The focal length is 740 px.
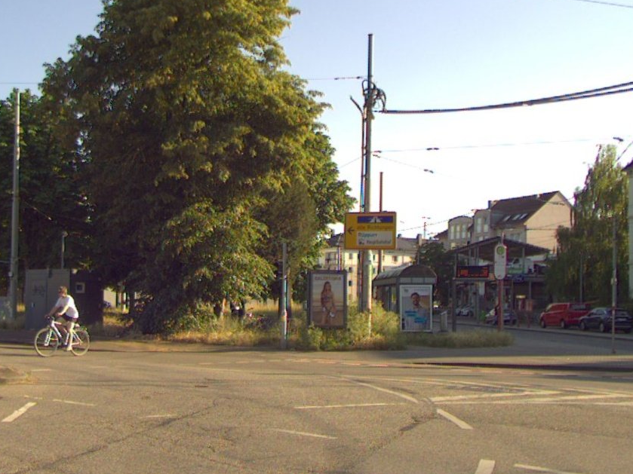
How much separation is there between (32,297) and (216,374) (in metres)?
21.1

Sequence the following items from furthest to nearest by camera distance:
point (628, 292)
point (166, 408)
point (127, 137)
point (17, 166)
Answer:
1. point (628, 292)
2. point (17, 166)
3. point (127, 137)
4. point (166, 408)

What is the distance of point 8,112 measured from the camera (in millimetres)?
40499

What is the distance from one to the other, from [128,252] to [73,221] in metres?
16.0

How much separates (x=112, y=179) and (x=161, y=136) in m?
4.47

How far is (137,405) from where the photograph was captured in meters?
8.67

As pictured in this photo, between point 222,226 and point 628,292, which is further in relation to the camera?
point 628,292

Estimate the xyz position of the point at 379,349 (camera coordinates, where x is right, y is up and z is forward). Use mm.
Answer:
(1882, -3355, 23595)

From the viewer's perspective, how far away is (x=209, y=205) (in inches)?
1201

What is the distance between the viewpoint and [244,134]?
27408 mm

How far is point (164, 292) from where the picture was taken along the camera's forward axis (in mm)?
27717

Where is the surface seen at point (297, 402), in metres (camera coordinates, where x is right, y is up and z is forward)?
(-0.24, -1.95, 9.11)

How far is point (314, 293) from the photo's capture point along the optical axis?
2587cm

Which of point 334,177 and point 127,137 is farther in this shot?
point 334,177

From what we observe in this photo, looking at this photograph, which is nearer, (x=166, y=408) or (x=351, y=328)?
(x=166, y=408)

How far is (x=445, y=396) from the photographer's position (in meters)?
10.4

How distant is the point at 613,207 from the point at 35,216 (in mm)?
53038

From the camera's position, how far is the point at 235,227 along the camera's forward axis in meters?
29.4

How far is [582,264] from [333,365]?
61596mm

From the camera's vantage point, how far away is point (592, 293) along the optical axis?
242 ft

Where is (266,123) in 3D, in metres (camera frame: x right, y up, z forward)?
(-1.93, 4.06, 27.94)

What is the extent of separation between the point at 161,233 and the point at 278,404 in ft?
59.8

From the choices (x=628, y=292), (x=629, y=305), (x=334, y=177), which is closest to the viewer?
(x=334, y=177)
